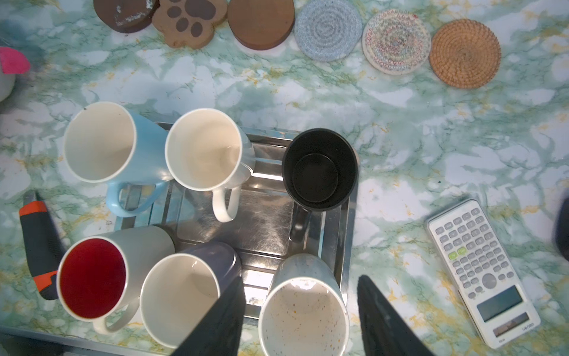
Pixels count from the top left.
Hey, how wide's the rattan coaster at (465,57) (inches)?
It measures about 4.2 inches.
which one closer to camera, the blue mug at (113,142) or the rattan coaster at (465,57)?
The blue mug is closest.
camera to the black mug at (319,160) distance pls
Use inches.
The camera is 12.0 inches from the black mug at (319,160).
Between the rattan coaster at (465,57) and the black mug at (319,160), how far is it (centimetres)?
Close to 28.0 centimetres.
